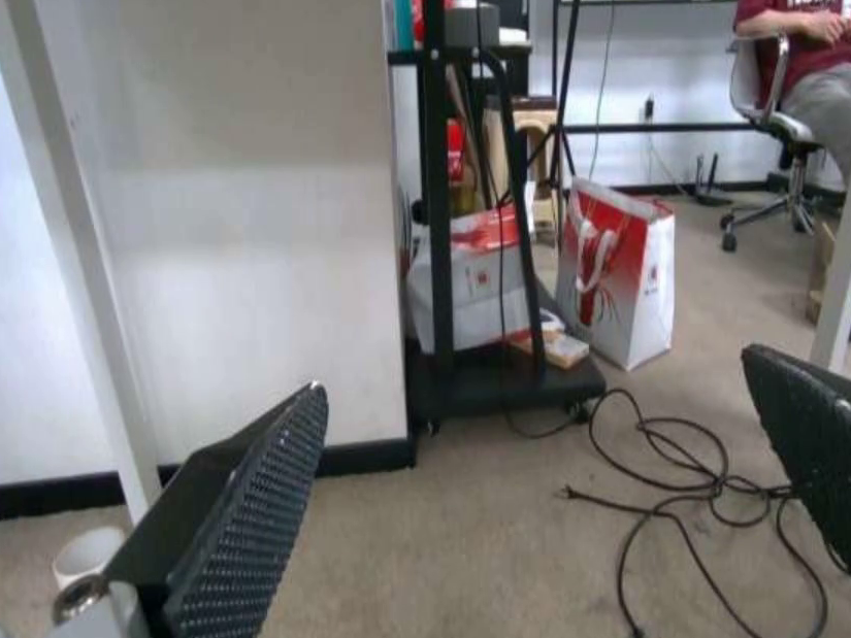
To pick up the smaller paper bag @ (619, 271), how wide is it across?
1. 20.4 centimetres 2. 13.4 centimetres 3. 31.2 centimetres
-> 3
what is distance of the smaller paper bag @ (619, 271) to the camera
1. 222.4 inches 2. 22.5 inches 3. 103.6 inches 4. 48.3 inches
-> 4
